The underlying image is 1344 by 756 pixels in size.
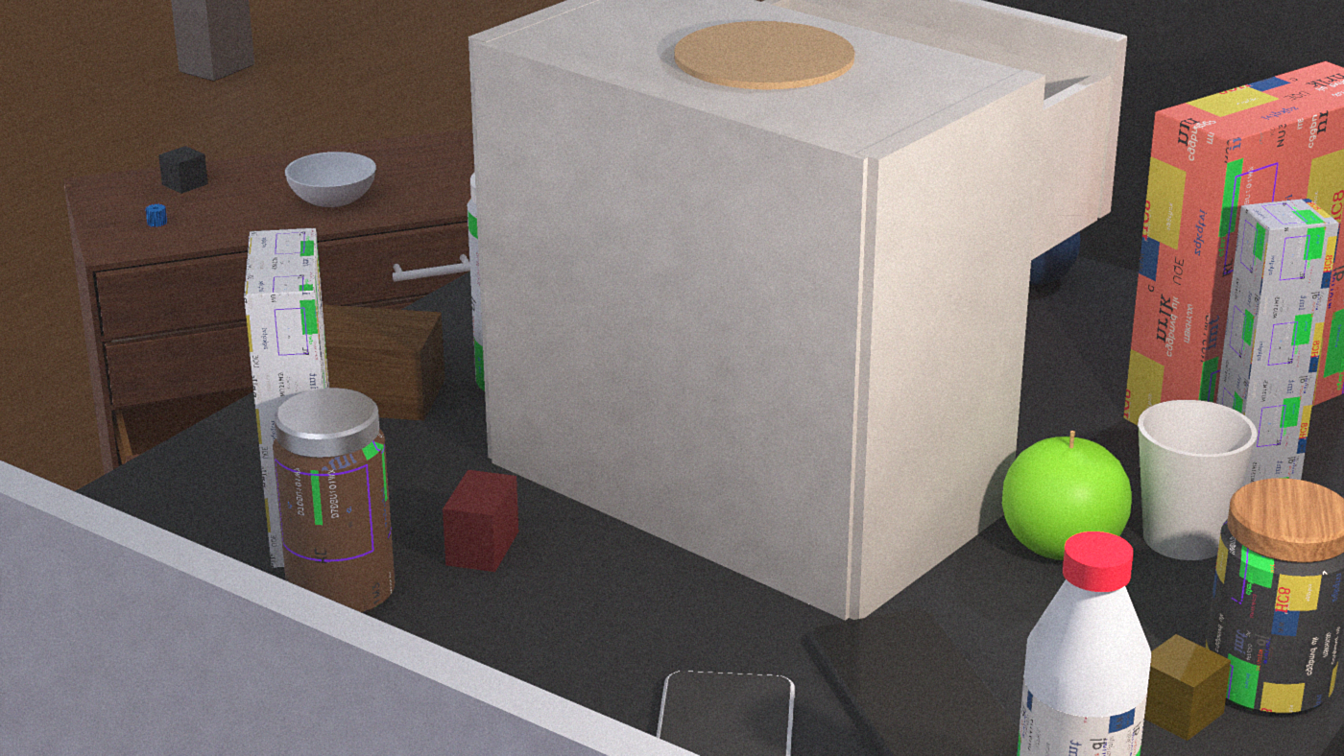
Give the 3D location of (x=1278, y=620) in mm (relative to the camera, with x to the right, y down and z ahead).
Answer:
(310, 124, 1165)

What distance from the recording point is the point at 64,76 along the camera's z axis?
15.466 feet

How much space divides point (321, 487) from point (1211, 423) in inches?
20.55

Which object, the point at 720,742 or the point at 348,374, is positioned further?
the point at 348,374

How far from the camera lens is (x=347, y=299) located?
2869mm

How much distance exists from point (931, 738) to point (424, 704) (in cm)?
33.4

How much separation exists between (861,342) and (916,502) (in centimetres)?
13.1

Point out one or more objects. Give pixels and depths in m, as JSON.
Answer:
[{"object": "jar", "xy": [334, 497], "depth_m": 1.236}, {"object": "block", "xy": [480, 520], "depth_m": 1.308}]

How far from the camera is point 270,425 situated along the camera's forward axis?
1.282 m

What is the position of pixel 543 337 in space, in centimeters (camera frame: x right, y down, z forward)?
(-7.6, -2.4, 135.7)

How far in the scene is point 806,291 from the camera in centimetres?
120.5

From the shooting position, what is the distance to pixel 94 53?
4.837 meters

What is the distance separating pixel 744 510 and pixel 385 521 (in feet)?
0.668

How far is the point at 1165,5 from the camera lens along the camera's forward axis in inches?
69.43

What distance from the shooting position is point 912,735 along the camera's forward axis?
1170mm

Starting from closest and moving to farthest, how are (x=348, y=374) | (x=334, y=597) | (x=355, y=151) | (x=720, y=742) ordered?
(x=720, y=742)
(x=334, y=597)
(x=348, y=374)
(x=355, y=151)

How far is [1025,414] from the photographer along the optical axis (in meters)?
1.488

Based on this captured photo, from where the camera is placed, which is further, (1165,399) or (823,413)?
(1165,399)
